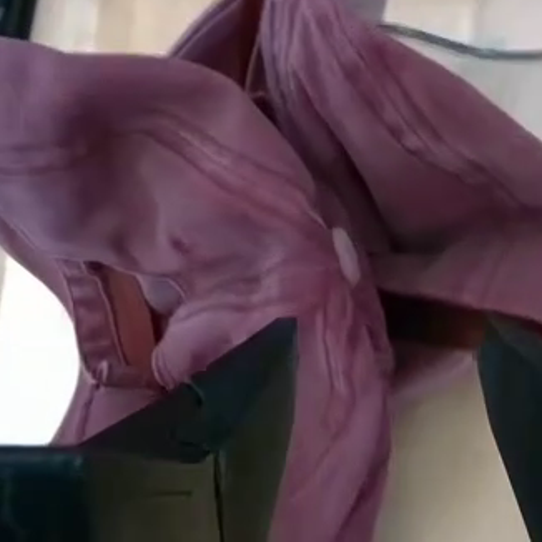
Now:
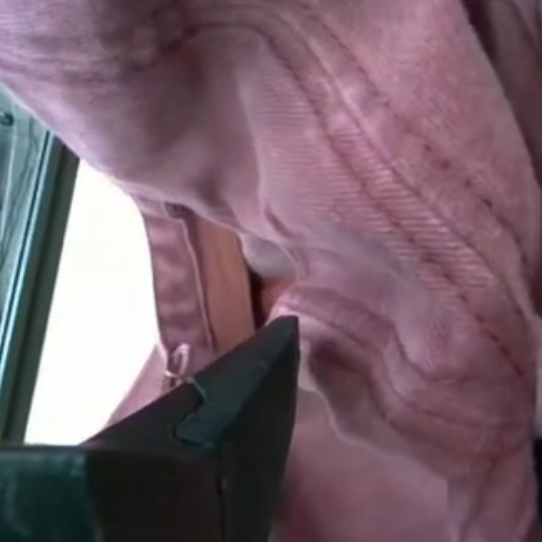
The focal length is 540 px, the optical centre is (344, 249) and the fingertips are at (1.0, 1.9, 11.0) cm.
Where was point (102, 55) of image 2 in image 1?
[55, 154]
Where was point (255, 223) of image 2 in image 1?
[154, 262]
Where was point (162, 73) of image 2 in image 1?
[89, 164]
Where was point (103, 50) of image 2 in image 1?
[56, 151]
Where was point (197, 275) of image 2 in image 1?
[110, 316]
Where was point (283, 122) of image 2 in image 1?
[169, 177]
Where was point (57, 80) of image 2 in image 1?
[22, 173]
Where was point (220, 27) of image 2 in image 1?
[123, 135]
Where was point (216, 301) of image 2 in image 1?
[126, 334]
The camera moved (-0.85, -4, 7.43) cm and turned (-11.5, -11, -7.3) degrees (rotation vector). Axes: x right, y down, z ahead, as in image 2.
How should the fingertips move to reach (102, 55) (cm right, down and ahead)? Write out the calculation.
In image 1: (55, 154)
Lens distortion: small
Without the rotation = (55, 154) rotated by (11.5, 11, 7.3) degrees = (185, 19)
Shift in x = 185 − 102 = 83 px
Pixels from centre = 185 − 344 = -159 px
Depth = (focal length × move right − pixels from centre × move ahead) / shift = (540 × (-0.85) − (-159) × 7.43) / 83 = (-459 − (-1181.37)) / 83 = 722.37 / 83 = 8.7 cm
Right of the camera = (x − centre x) × depth / focal length = (102 − 344) × 8.7 / 540 = -3.9 cm
Down from the camera = (y − centre y) × depth / focal length = (55 − 249) × 8.7 / 540 = -3.1 cm
From the fingertips = (right, down, depth) − fingertips = (-3.9, -3.1, 8.7) − (1.0, 1.9, 11.0) = (-4.9, -5.0, -2.3) cm
Would the fingertips close on that exact spot? no
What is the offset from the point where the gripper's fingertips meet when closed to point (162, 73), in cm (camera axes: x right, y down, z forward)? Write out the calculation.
In image 1: (89, 164)
Lens distortion: small
Without the rotation = (89, 164) rotated by (11.5, 11, 7.3) degrees = (215, 32)
Shift in x = 215 − 162 = 53 px
Pixels from centre = 215 − 344 = -129 px
Depth = (focal length × move right − pixels from centre × move ahead) / shift = (540 × (-0.85) − (-129) × 7.43) / 53 = (-459 − (-958.47)) / 53 = 499.47 / 53 = 9.4 cm
Right of the camera = (x − centre x) × depth / focal length = (162 − 344) × 9.4 / 540 = -3.2 cm
Down from the camera = (y − centre y) × depth / focal length = (73 − 249) × 9.4 / 540 = -3.1 cm
From the fingertips = (right, down, depth) − fingertips = (-3.2, -3.1, 9.4) − (1.0, 1.9, 11.0) = (-4.2, -5.0, -1.6) cm
Would the fingertips close on that exact spot? no
